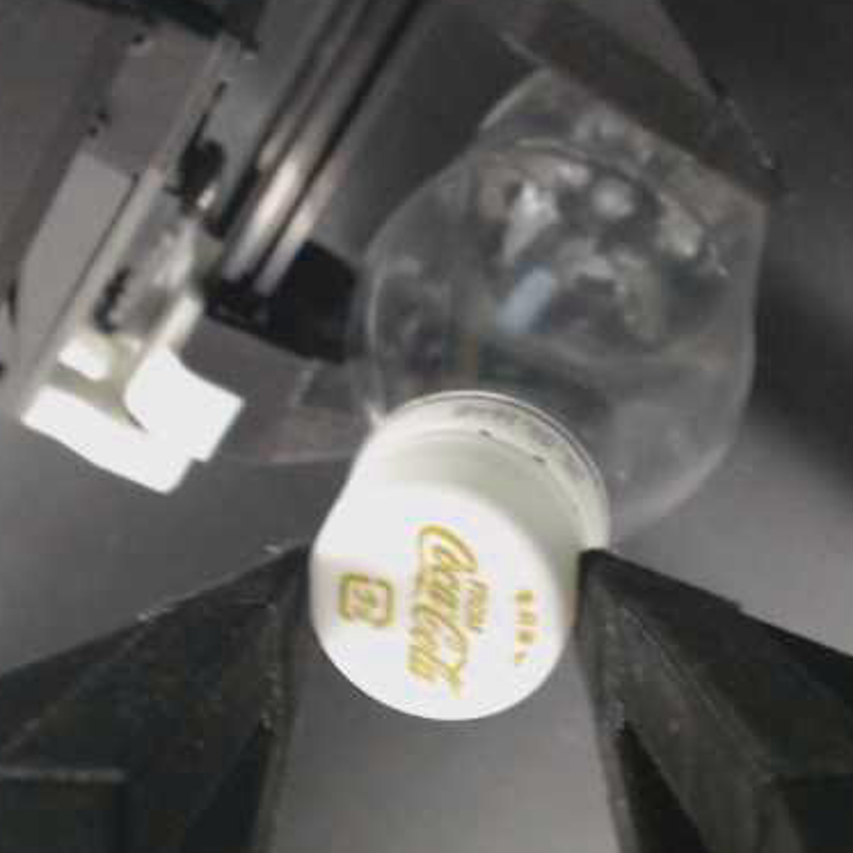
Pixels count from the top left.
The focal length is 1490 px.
In reality, the white cap located at (458, 527) is 28 millimetres wide.
The white cap located at (458, 527) appears at a camera distance of 156 millimetres.
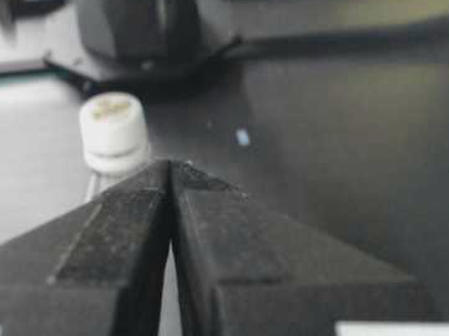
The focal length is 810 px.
The white cap located at (111, 117) appears at a camera distance of 380 millimetres.
